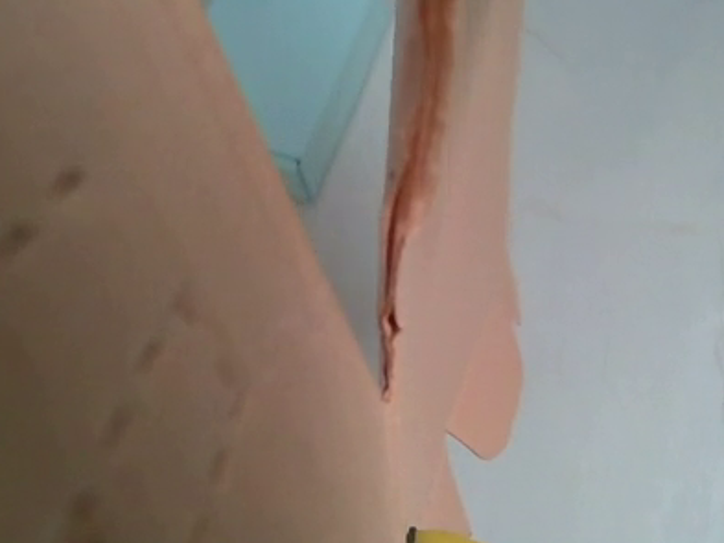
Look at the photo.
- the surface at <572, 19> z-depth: 505 mm
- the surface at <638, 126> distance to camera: 468 mm
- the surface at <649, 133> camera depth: 464 mm
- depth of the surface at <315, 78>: 451 mm
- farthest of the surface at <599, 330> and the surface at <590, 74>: The surface at <590, 74>
